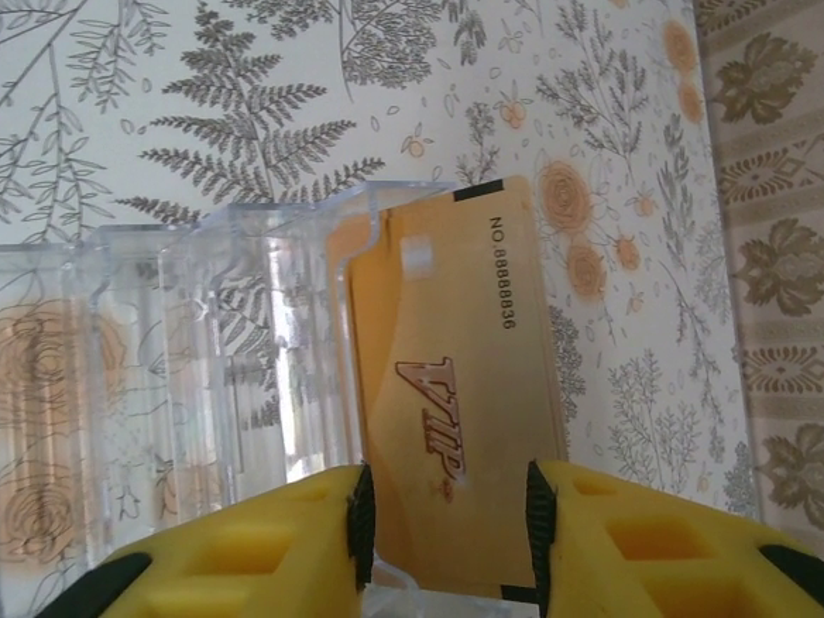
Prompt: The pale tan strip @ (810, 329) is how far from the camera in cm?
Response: The camera is 37.0 centimetres from the pale tan strip @ (810, 329).

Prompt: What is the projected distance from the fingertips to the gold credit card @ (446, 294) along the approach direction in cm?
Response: About 4.3 centimetres along the axis.

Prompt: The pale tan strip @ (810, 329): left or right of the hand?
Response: The answer is right.

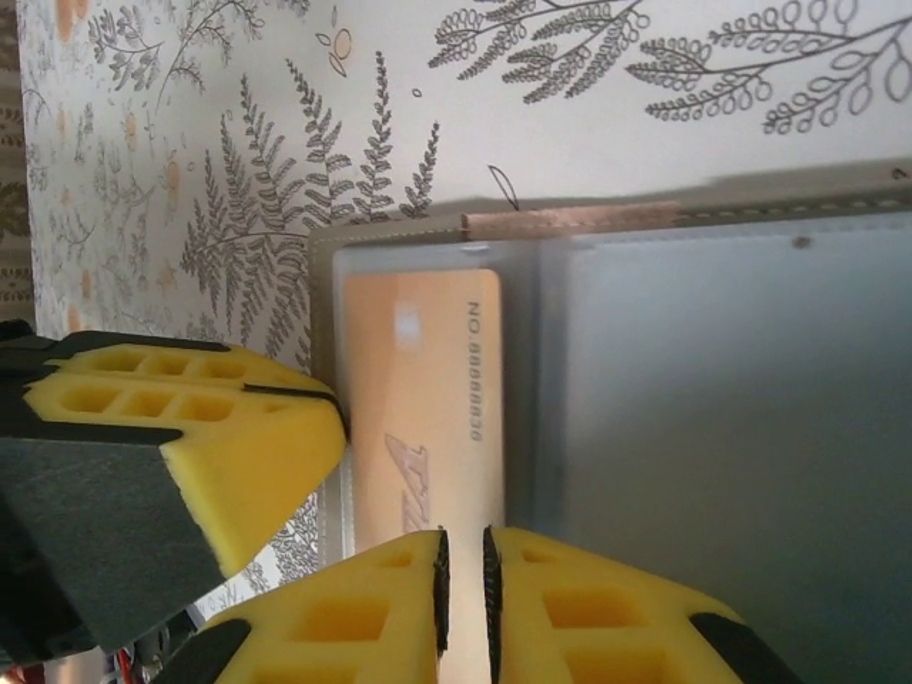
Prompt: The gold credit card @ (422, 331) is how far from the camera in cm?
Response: The camera is 11.3 centimetres from the gold credit card @ (422, 331).

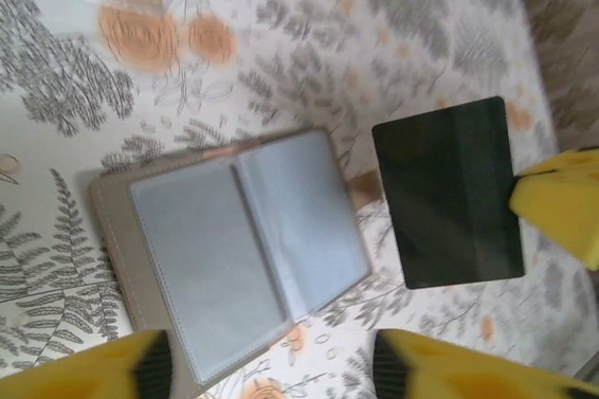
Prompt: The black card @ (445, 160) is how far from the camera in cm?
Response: The camera is 17.6 centimetres from the black card @ (445, 160).

